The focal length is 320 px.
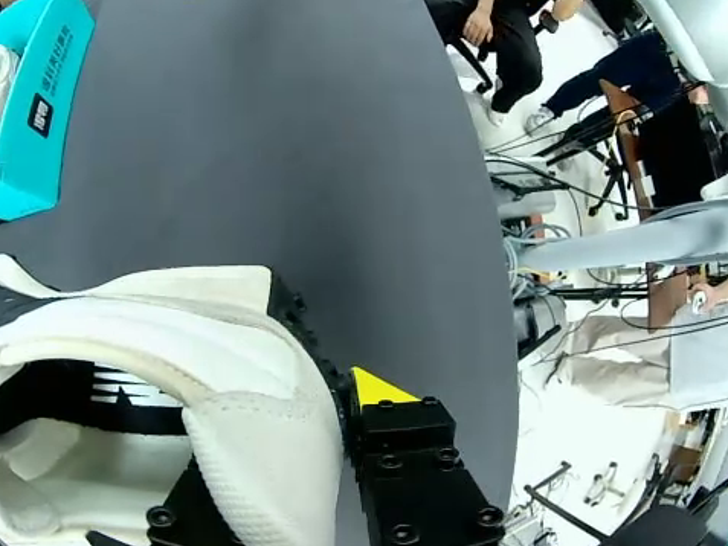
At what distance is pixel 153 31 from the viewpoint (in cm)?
34.9

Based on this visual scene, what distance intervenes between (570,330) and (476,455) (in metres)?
1.19

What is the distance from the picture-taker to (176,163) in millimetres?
364

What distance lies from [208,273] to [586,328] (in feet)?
5.24

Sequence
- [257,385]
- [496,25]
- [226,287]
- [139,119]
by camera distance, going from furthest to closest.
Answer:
[496,25] → [139,119] → [226,287] → [257,385]

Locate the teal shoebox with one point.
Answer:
(2,101)

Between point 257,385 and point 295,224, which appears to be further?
point 295,224

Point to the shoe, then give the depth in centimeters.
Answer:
[148,363], 6.3 centimeters

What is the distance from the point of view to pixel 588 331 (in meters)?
1.22

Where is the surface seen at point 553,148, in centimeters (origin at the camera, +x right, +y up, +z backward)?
(80.9, 49.2, -111.0)

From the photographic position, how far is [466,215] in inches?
18.46

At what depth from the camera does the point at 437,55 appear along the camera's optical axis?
1.578 ft

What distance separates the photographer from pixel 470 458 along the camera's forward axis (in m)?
0.46

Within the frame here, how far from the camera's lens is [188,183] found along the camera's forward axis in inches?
14.49

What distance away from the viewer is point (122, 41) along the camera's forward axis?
0.33 metres

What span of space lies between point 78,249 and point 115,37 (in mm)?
398

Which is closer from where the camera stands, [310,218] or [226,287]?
[226,287]

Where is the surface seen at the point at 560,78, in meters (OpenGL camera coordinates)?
(1.479, 1.335, -1.691)

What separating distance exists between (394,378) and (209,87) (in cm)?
49.9
